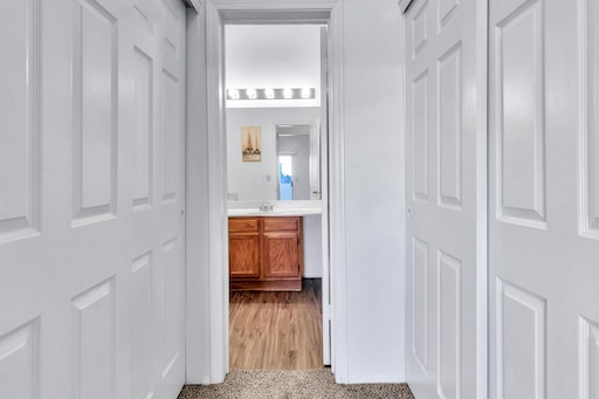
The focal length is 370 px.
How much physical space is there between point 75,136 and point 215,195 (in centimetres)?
102

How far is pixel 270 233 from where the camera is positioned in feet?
11.8

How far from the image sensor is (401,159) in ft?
6.12

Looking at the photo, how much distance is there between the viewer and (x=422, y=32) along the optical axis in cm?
158

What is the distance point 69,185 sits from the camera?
0.84 metres

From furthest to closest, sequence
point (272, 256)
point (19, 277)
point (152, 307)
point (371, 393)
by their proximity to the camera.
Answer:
point (272, 256) → point (371, 393) → point (152, 307) → point (19, 277)

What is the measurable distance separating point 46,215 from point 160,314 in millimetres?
882

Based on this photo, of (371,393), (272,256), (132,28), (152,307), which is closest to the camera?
(132,28)

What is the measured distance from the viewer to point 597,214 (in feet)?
2.38

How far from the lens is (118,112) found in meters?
1.06

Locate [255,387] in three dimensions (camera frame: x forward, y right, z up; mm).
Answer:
(1894, -220, -938)

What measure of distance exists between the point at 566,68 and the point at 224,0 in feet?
5.20

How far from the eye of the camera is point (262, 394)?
1833mm

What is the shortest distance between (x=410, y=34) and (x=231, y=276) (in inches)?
105

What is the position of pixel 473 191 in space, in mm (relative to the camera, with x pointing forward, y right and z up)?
(1147, 535, 26)

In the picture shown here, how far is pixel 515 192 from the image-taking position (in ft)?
3.25

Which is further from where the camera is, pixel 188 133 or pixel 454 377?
pixel 188 133

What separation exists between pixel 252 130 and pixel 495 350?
316cm

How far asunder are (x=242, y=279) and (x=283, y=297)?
446 mm

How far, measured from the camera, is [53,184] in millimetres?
778

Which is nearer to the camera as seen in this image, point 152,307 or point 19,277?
point 19,277

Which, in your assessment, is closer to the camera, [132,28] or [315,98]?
[132,28]

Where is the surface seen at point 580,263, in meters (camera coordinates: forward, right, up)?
(0.76, 0.57, -0.13)
